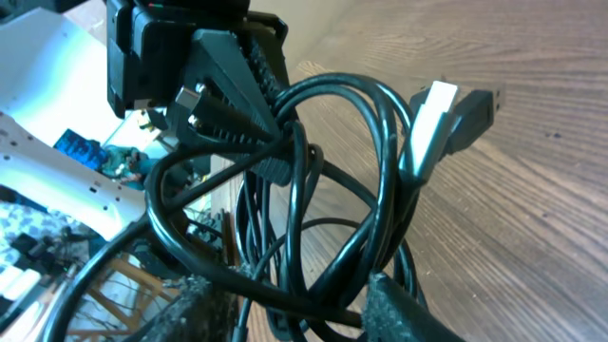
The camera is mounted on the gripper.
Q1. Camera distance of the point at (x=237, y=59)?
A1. 5.7 in

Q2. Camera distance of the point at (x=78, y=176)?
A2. 14.8 in

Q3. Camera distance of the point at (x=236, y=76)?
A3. 5.5 in

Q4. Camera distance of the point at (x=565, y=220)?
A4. 8.8 in

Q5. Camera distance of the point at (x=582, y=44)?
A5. 12.0 in

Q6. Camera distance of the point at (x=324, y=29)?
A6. 36.8 in

